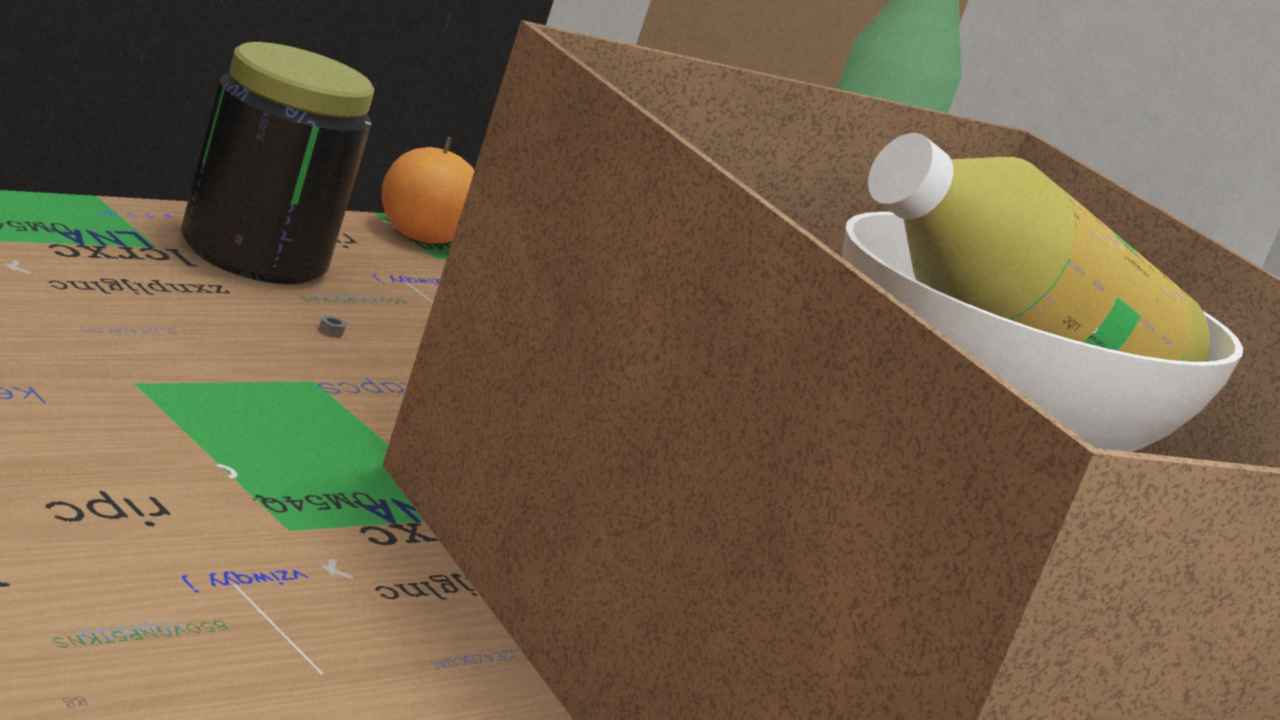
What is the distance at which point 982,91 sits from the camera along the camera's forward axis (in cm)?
538.2

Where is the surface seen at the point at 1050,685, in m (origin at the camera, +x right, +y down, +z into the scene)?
(0.124, 0.099, 0.632)

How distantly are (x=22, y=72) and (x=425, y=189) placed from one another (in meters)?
0.35

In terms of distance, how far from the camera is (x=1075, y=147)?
5619 millimetres

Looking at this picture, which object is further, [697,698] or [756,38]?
[756,38]

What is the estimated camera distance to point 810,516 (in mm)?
701

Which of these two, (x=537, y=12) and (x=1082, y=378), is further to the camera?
(x=537, y=12)

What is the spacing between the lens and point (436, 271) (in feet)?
4.14

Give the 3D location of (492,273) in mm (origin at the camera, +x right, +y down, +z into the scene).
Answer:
(-64, -38, 905)

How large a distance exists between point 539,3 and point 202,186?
0.62m

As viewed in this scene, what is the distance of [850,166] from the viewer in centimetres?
102.0

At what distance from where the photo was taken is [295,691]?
2.514 ft

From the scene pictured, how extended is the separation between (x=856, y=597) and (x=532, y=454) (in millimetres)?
220

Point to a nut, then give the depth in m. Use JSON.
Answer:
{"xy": [332, 326], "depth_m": 1.103}

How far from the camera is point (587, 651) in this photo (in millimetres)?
810

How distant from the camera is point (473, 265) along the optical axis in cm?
92.0

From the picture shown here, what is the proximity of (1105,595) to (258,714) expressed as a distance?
0.30 m
